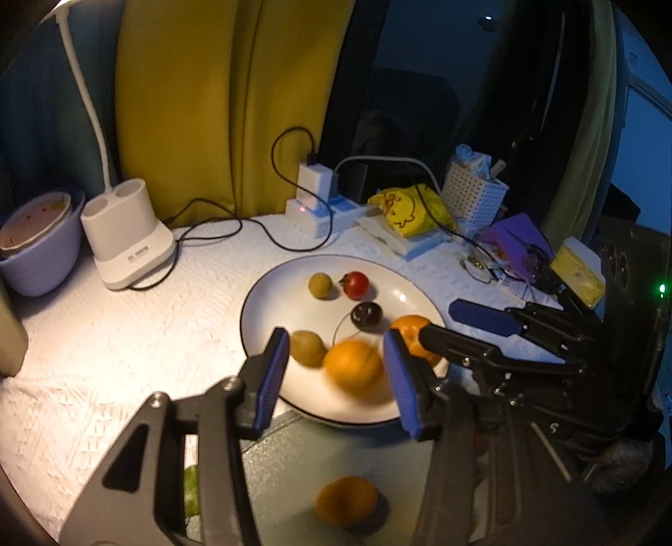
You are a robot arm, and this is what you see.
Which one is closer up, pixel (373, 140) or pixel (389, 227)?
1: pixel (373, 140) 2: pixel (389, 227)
2: pixel (389, 227)
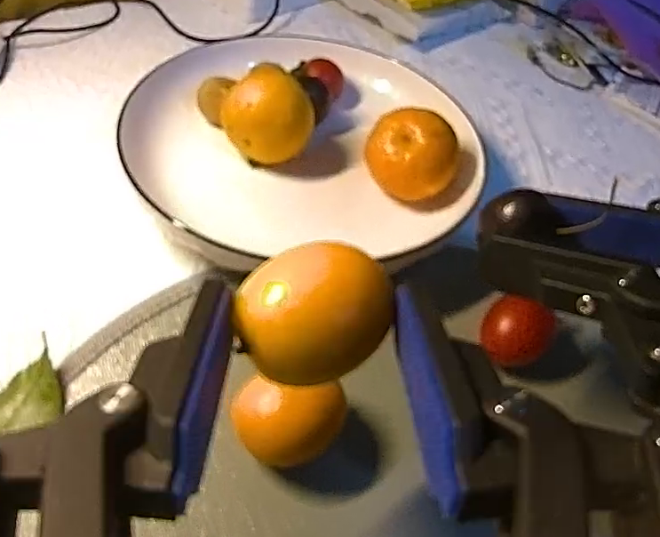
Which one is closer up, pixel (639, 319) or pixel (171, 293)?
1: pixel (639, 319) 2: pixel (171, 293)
1: pixel (639, 319)
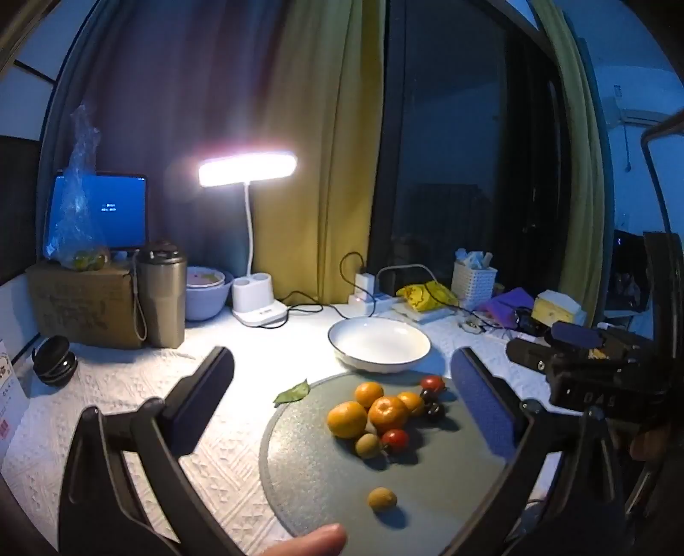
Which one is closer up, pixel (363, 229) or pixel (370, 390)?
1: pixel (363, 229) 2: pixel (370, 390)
2: pixel (370, 390)
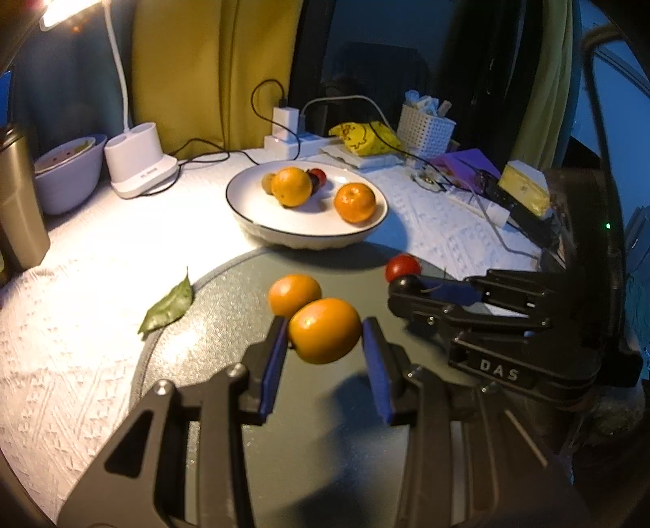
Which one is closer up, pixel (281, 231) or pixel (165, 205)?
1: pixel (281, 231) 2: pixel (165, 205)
1: pixel (281, 231)
